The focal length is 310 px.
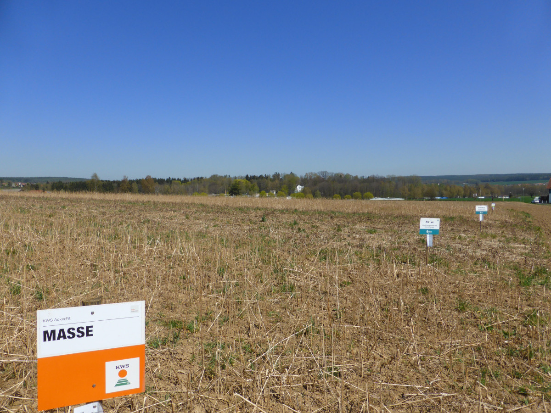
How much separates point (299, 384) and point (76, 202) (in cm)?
2781

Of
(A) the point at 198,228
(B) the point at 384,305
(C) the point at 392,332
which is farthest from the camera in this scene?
(A) the point at 198,228

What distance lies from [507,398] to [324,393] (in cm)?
179

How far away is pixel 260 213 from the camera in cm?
2056

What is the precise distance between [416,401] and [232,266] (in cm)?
439

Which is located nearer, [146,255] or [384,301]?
[384,301]

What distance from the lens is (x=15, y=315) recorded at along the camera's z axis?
4008mm

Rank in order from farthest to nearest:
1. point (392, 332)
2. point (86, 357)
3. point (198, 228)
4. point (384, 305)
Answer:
point (198, 228) > point (384, 305) > point (392, 332) > point (86, 357)

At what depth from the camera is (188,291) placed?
5.38m

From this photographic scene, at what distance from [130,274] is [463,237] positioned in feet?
41.3

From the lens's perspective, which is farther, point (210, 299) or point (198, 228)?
point (198, 228)

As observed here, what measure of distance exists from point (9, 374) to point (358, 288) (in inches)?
188

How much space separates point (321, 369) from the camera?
3.32m

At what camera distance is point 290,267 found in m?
6.91

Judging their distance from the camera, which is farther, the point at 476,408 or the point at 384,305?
the point at 384,305

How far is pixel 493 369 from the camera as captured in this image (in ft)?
11.3

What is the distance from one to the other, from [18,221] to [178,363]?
10739 millimetres

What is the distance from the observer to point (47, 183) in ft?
197

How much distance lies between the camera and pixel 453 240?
1215 centimetres

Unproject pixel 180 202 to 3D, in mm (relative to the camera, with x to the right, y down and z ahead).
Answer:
(-9237, -380, 30250)

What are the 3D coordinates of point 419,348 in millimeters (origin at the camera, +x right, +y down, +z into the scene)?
(1784, 1755, 3848)

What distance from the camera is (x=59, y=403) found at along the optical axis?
1.63 meters

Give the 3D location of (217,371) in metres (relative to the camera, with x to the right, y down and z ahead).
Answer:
(-0.59, 1.69, 3.18)
